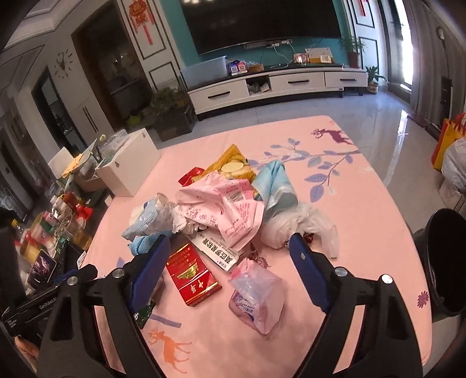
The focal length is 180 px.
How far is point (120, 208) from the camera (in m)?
0.435
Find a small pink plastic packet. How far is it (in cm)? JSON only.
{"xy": [256, 296], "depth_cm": 15.9}
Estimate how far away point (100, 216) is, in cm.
43.8
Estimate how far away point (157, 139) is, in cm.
194.9
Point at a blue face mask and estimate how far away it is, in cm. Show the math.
Pixel: (277, 186)
Edges: (263, 167), (281, 211)
Apparent span = sqrt((281 - 263)^2 + (211 - 167)^2) = 48 px
Real span ≈ 6.2 cm
Depth = focal length * real span / apparent span = 180 * 6.2 / 48 = 23.2 cm
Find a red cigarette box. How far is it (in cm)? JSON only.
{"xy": [192, 276], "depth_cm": 23.2}
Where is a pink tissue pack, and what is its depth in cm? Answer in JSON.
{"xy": [229, 209], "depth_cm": 20.9}
